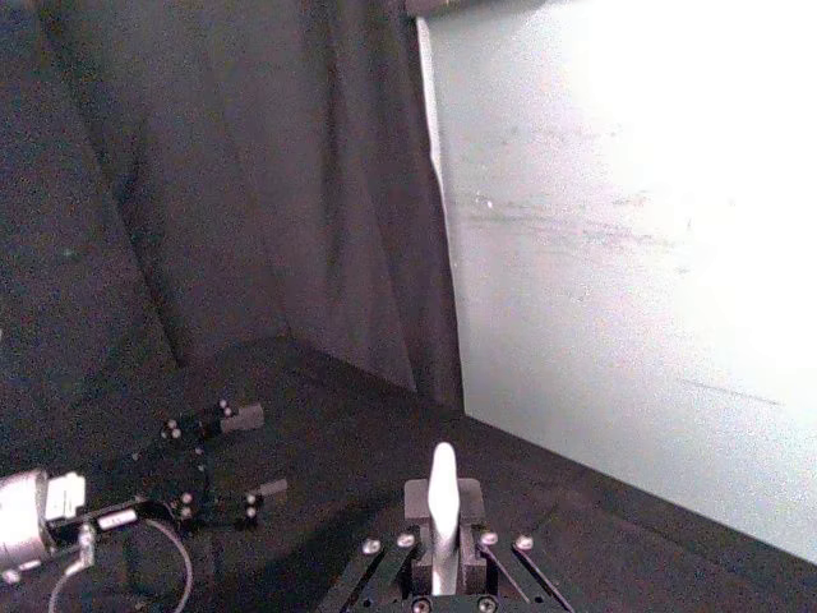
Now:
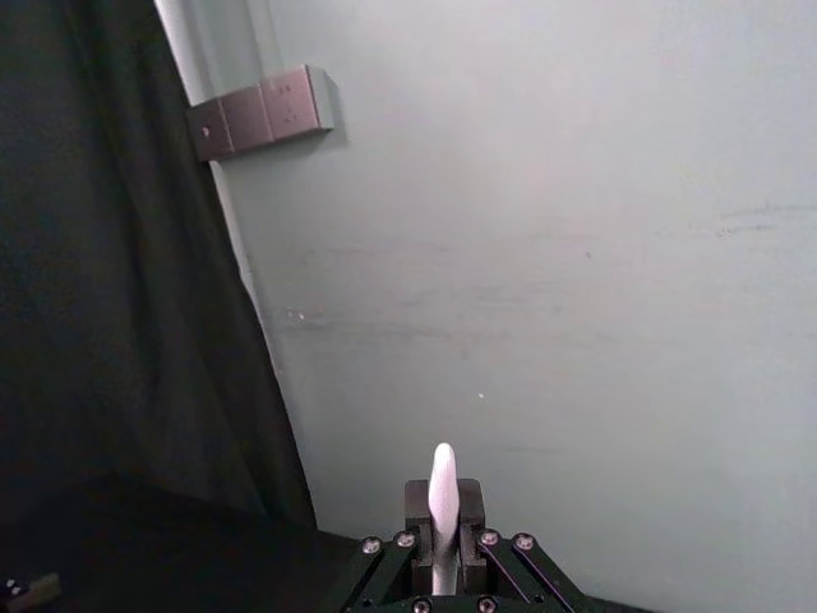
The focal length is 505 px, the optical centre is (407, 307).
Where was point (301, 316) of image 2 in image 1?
[490, 204]
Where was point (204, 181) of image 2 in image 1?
[409, 42]
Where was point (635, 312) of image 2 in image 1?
out of view
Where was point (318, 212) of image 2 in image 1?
[533, 83]
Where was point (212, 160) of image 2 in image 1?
[420, 17]
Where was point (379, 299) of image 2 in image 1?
[587, 193]
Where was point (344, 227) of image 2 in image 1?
[561, 103]
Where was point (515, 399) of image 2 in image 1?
[738, 333]
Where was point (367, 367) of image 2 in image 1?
[554, 270]
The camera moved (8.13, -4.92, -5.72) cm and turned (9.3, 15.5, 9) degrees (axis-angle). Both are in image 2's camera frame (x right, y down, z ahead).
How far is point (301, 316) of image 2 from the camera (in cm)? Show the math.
Match in image 1: (490, 204)
Lens distortion: small
Corrected for the turn = (490, 204) rotated by (-9.3, -15.5, -9) degrees = (342, 287)
Parallax in x = 342 - 301 = 41 px
Pixels from centre = 342 - 407 = -65 px
Depth = (focal length · move right - pixels from centre · move ahead) / parallax = (505 · 8.13 - (-65) · (-5.72)) / 41 = (4105.65 - 371.8) / 41 = 3733.85 / 41 = 91.1 cm
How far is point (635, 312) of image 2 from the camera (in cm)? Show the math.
Match in image 1: out of view, so can't triangulate
Depth by eye ≈ 64.9 cm
